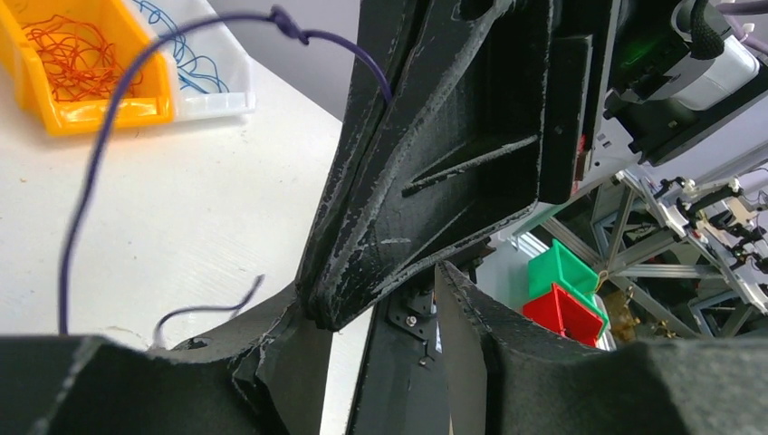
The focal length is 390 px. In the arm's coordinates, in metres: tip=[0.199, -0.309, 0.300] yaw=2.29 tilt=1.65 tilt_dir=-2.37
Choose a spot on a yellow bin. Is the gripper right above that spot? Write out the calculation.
Yellow bin: pixel (71, 118)
Going straight down, the gripper lands at: (385, 270)
Error right in the image ≈ -0.202 m
Error up in the image ≈ 0.235 m
Image right, in the arm's axes = (cos(yaw), sin(yaw)) = (cos(2.29), sin(2.29)) = (-0.659, 0.752)
Image up, in the arm's axes = (-sin(yaw), cos(yaw)) = (-0.752, -0.659)
Move = error right × image right + error up × image up = -0.202 × (-0.659, 0.752) + 0.235 × (-0.752, -0.659) = (-0.044, -0.307) m
New position = tip + move = (0.199, -0.309) + (-0.044, -0.307) = (0.155, -0.616) m
Length of the move = √((-0.044)² + (-0.307)²) = 0.310 m
Lined up (within 0.02 m)? 0.310 ≥ 0.02, so no
